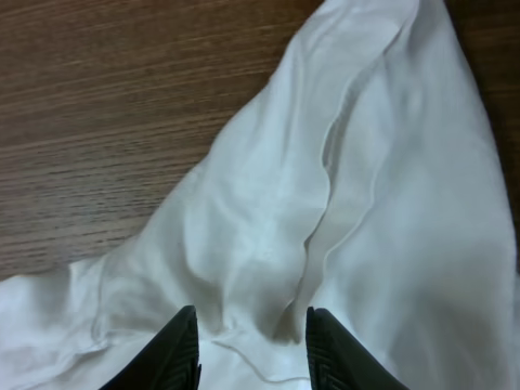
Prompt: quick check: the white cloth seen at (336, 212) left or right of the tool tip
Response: For the white cloth seen at (336, 212), it's right.

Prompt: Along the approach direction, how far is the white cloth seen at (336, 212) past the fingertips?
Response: About 1.6 in, forward only.

